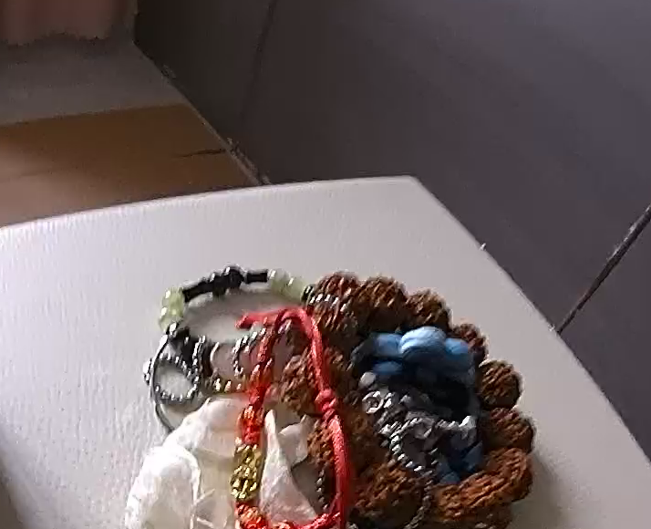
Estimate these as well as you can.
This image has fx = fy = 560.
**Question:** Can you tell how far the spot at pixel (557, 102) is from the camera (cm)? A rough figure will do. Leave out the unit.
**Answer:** 59

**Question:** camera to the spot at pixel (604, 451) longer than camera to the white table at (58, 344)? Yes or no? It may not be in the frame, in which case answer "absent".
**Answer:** Yes

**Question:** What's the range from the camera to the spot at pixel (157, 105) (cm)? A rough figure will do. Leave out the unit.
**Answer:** 128

